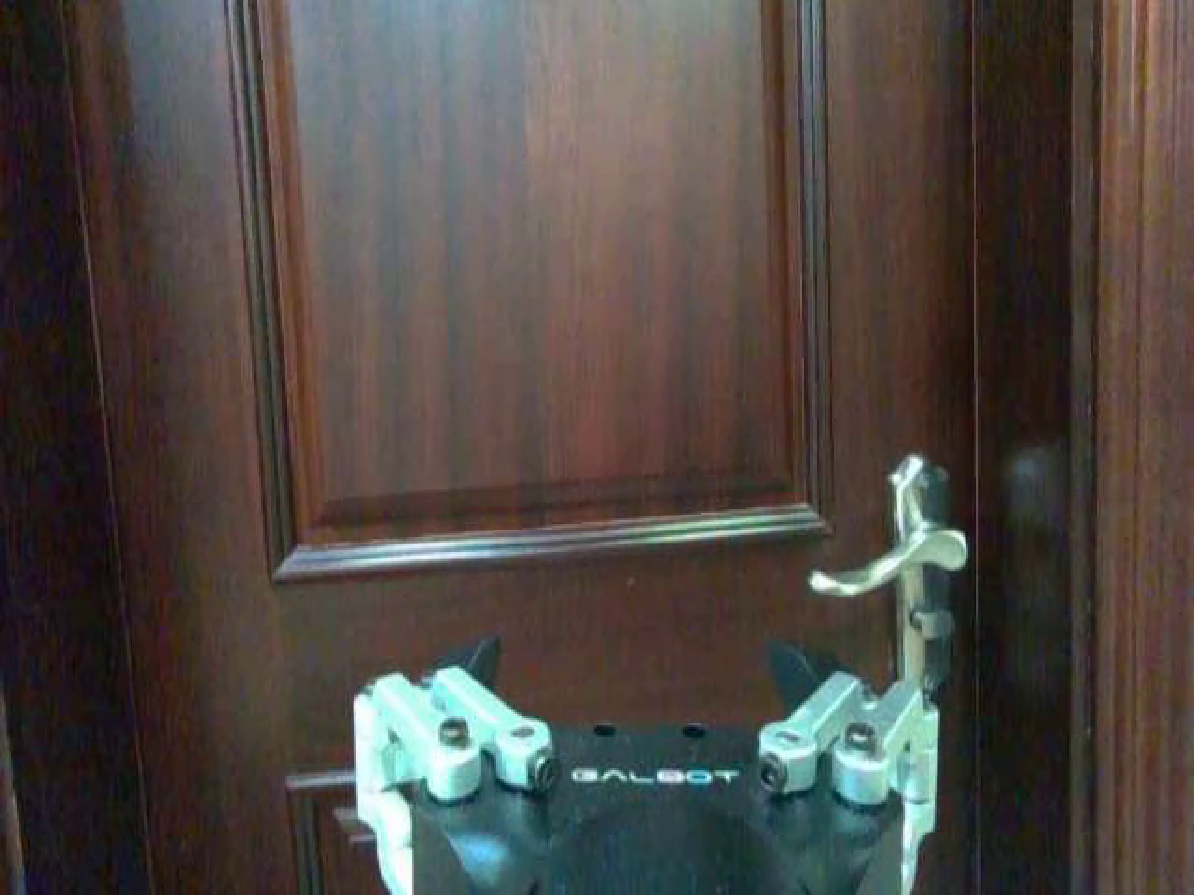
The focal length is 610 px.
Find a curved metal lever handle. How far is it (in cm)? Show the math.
Position in the image: (930, 545)
Edges: (808, 581), (965, 540)
Apparent size = √((965 - 808)² + (581 - 540)²) = 162 px
Physical size ≈ 11.4 cm
Distance from the camera = focal length · physical size / apparent size = 610 · 11.4 / 162 = 42.9 cm
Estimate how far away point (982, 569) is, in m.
0.459
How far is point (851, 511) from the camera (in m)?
0.477
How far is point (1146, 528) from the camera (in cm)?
36.5
